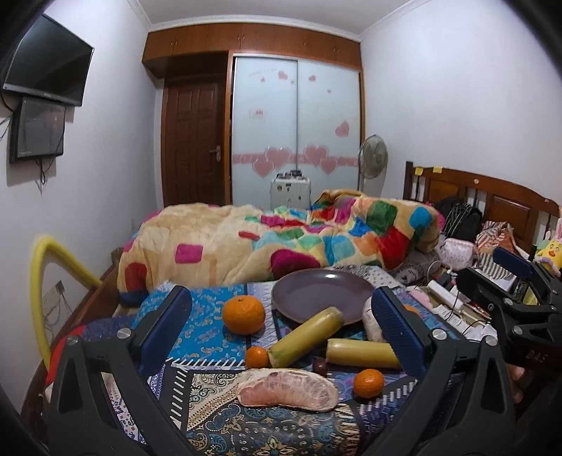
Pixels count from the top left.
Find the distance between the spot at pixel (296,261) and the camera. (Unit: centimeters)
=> Around 61.0 cm.
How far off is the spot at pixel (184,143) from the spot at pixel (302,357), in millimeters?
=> ~2845 mm
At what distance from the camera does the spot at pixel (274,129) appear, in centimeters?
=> The depth is 208.4 cm.
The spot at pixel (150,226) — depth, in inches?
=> Its depth is about 28.9 in.
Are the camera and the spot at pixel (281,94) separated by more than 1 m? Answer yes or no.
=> yes
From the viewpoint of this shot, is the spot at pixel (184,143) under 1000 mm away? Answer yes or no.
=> no
